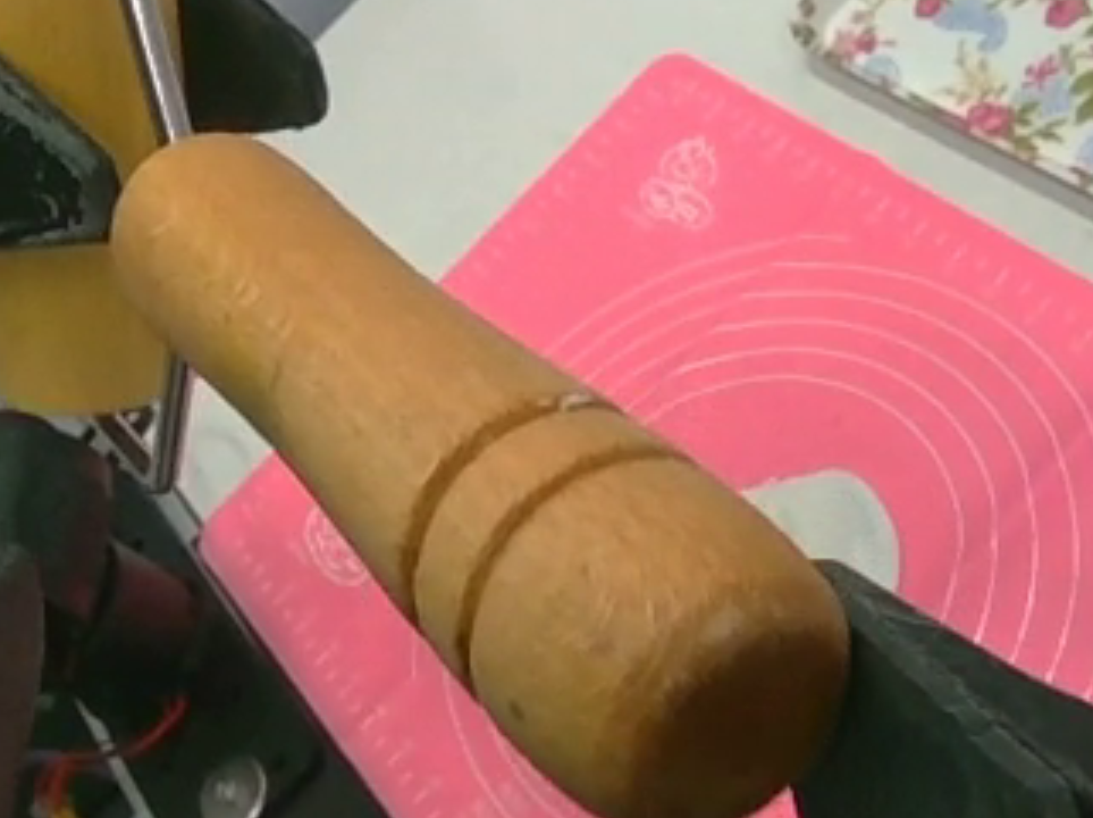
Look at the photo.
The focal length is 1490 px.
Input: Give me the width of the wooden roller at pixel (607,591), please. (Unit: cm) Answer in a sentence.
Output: I'd say 2.5cm.
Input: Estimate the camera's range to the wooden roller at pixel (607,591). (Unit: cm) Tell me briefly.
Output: Maybe 11.3cm.
